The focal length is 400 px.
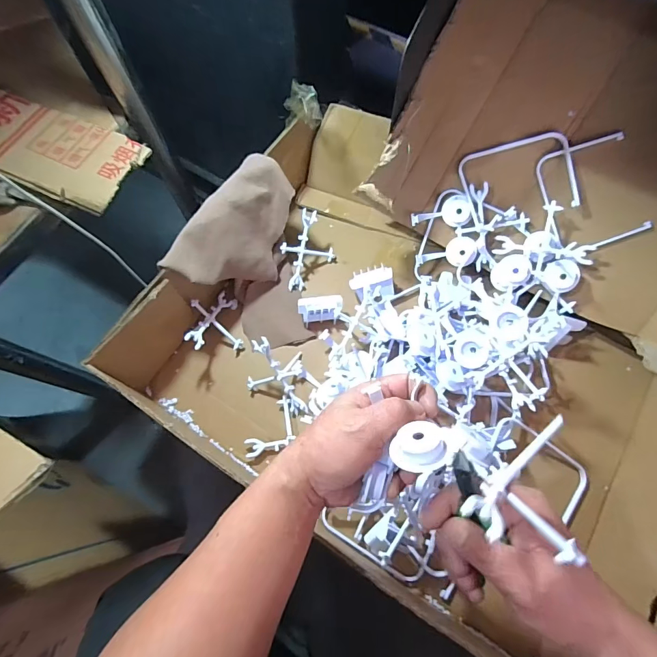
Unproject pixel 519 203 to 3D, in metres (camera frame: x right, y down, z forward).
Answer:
(0.257, -0.168, 0.541)

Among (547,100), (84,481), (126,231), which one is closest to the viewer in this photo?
(547,100)

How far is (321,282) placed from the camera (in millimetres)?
604

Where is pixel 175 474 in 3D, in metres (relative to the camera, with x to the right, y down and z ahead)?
(-0.288, 0.275, 0.757)

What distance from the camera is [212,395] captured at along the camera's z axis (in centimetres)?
54.5

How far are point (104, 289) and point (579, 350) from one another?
1058 millimetres

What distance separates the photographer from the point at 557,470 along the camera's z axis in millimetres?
510

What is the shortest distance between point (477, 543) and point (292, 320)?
37.7cm

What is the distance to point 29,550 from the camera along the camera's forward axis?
16.22 inches

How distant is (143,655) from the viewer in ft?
0.766

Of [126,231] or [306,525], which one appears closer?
[306,525]

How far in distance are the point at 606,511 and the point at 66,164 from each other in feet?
2.498

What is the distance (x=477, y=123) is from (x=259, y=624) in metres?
0.585

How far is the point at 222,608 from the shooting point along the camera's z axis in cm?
24.5

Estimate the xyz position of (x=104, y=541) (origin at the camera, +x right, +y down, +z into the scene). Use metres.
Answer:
(-0.305, 0.291, 0.548)

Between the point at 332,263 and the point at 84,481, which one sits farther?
the point at 84,481

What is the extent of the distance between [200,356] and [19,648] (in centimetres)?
34.5

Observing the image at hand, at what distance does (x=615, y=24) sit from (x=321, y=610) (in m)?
0.943

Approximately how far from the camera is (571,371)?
0.541m

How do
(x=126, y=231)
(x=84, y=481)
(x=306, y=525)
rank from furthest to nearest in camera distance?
(x=84, y=481) > (x=126, y=231) > (x=306, y=525)

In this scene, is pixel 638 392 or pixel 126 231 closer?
pixel 638 392

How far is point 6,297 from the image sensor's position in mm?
843

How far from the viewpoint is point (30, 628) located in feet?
1.296
